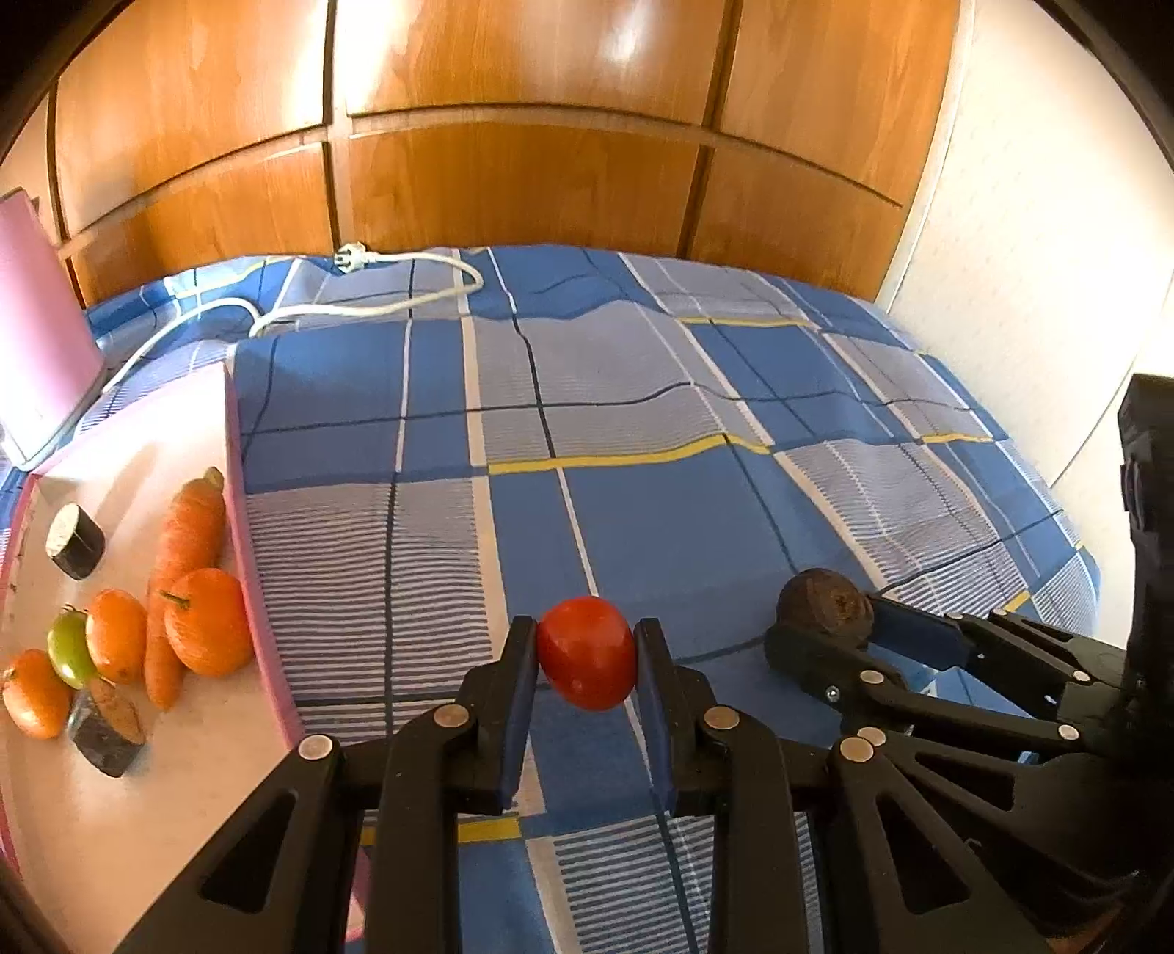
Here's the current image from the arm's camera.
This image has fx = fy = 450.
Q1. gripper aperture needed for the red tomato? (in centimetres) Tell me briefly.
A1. Close to 2.4 centimeters.

